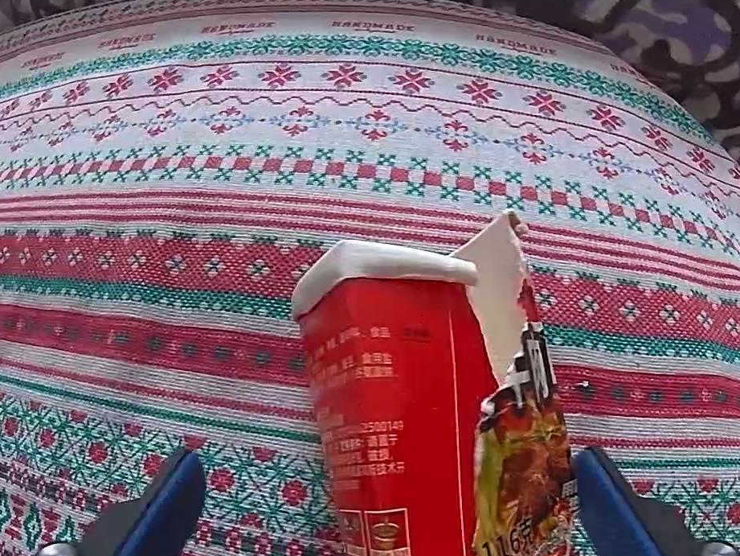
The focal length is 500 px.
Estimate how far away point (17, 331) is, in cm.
14.3
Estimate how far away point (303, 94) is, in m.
0.18
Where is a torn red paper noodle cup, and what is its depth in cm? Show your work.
Location: (433, 385)
Edge pixels: (328, 470), (563, 423)
Size in the image = sqrt((563 - 328)^2 + (470 - 423)^2) = 240 px
Real size ≈ 4.9 cm
Distance = focal length * real size / size in the image = 500 * 4.9 / 240 = 10.2 cm
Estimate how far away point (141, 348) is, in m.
0.14
